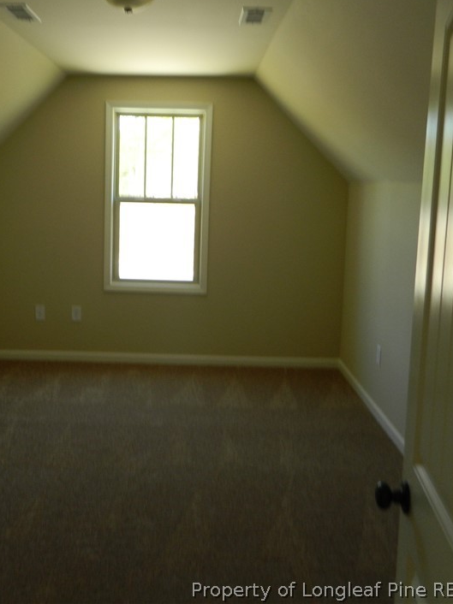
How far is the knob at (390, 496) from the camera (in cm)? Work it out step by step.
Opposite edges: (374, 498), (411, 498)
True size ~ 7.4 cm
Apparent size = 411 - 374 = 37 px
Focal length ~ 630 px
Distance from the camera = focal length * true size / apparent size = 630 * 7.4 / 37 = 126.0 cm
